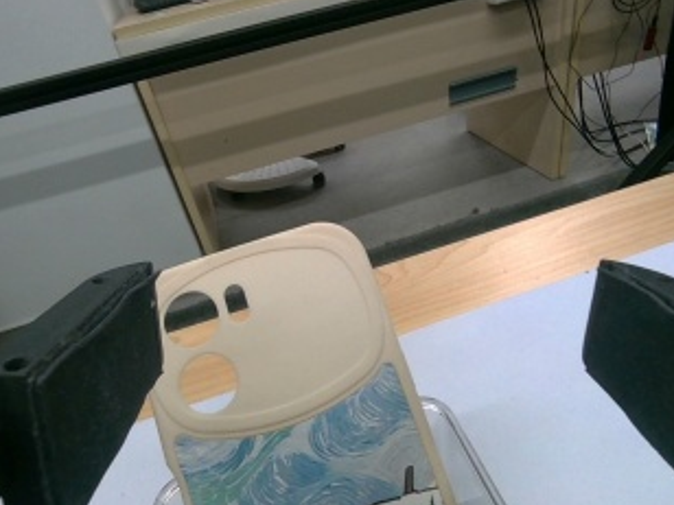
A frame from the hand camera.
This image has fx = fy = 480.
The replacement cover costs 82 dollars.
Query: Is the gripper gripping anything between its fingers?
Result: No, its fingers are open.
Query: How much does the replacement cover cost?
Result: 82 dollars
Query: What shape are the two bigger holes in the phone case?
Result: Round
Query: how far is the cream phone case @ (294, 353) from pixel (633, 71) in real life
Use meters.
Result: 1.764
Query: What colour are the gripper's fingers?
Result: The gripper's fingers are black.
